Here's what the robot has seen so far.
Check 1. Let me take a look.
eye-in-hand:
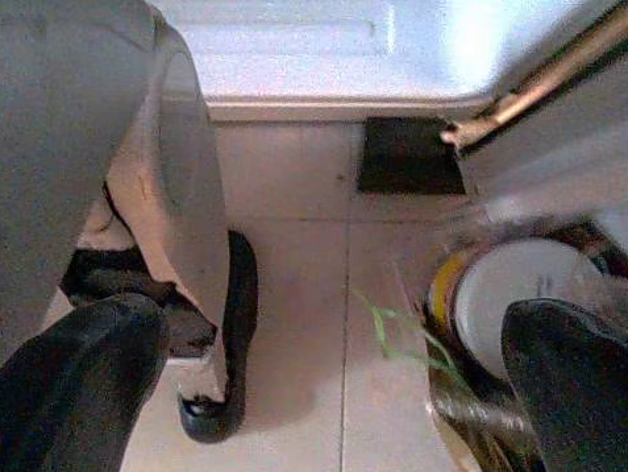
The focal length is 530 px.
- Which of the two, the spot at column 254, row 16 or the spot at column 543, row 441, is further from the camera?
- Of the spot at column 254, row 16 and the spot at column 543, row 441, the more distant from the viewpoint is the spot at column 254, row 16.
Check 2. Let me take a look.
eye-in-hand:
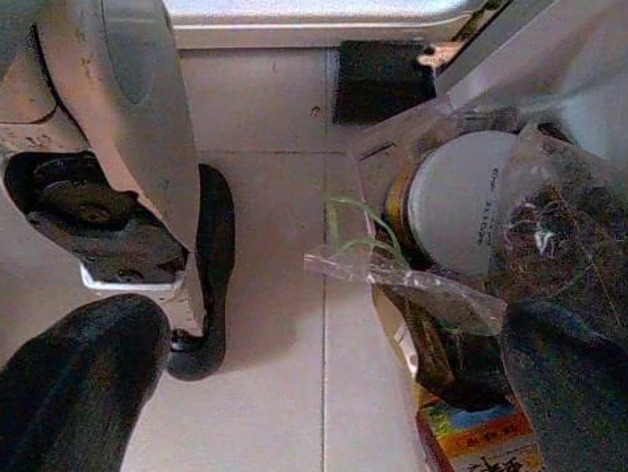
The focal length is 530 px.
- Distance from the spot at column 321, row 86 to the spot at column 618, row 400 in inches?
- A string stretched from the spot at column 618, row 400 to the spot at column 321, row 86 would measure 19.3 inches.
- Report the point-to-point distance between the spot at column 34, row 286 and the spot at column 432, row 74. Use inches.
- The spot at column 34, row 286 and the spot at column 432, row 74 are 16.9 inches apart.
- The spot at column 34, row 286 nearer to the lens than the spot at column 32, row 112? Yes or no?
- no
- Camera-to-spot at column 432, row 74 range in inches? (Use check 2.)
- From the look of it, the spot at column 432, row 74 is 19.3 inches from the camera.
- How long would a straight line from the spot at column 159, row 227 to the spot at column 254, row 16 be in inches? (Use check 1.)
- The distance separating the spot at column 159, row 227 and the spot at column 254, row 16 is roughly 10.2 inches.
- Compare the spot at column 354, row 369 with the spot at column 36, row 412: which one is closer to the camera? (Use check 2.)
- Of the two, the spot at column 354, row 369 and the spot at column 36, row 412, the one nearest the camera is the spot at column 36, row 412.
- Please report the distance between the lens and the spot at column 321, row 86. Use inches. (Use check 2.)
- The camera is separated from the spot at column 321, row 86 by 20.9 inches.
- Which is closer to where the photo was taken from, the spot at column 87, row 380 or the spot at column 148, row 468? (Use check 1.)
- Between the spot at column 87, row 380 and the spot at column 148, row 468, the one that comes first in depth is the spot at column 87, row 380.
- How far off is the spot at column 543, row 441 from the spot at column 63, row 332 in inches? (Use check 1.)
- Measured in 3D, the distance from the spot at column 63, row 332 to the spot at column 543, row 441 is 3.2 inches.
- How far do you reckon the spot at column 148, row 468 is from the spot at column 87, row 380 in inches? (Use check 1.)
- Measured in 3D, the distance from the spot at column 148, row 468 to the spot at column 87, row 380 is 20.8 inches.
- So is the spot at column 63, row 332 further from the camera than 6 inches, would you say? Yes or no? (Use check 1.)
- no
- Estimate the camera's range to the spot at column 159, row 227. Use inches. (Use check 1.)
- The depth of the spot at column 159, row 227 is 8.3 inches.
